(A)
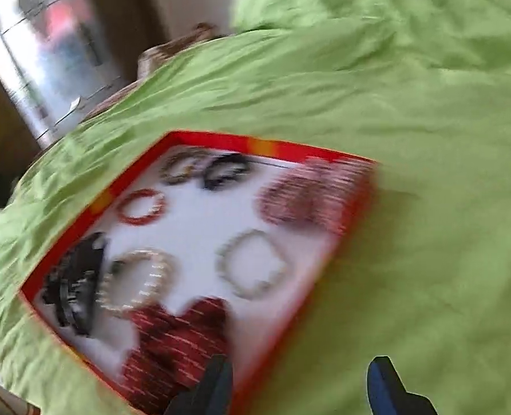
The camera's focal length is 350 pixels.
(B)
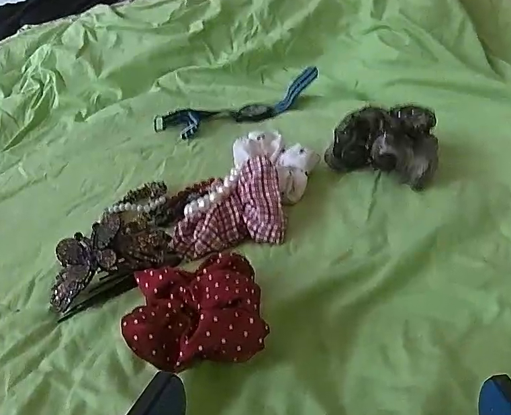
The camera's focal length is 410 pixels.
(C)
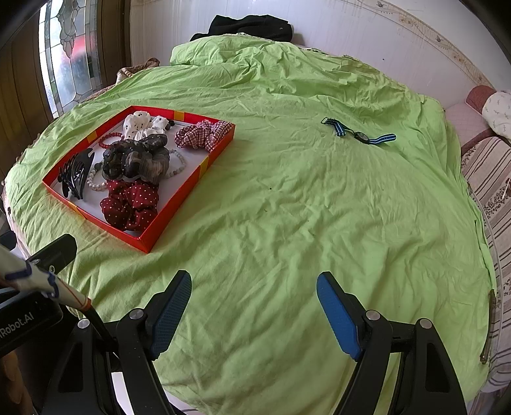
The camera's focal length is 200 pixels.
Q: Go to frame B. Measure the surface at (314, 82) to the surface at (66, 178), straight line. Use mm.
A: Around 336 millimetres.
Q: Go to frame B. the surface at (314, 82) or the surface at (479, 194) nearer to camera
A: Should be the surface at (479, 194).
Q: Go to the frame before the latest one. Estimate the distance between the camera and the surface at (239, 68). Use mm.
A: The depth is 576 millimetres.
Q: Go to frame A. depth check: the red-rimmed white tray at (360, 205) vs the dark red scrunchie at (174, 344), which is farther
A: the red-rimmed white tray
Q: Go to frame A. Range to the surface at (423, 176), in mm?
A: Looks like 302 millimetres.
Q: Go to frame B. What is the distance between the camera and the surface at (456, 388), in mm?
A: That's 162 millimetres.
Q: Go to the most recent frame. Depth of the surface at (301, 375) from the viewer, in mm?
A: 132 millimetres from the camera.
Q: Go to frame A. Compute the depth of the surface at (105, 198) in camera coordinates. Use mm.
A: It's 372 millimetres away.
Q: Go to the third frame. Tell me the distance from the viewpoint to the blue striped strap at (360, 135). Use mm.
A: Approximately 466 millimetres.
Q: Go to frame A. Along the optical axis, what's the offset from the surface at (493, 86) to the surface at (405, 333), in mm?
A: About -182 millimetres.
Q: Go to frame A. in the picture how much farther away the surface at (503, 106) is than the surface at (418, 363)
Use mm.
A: By about 177 millimetres.
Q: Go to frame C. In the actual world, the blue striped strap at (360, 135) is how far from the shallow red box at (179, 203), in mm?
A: 484 millimetres
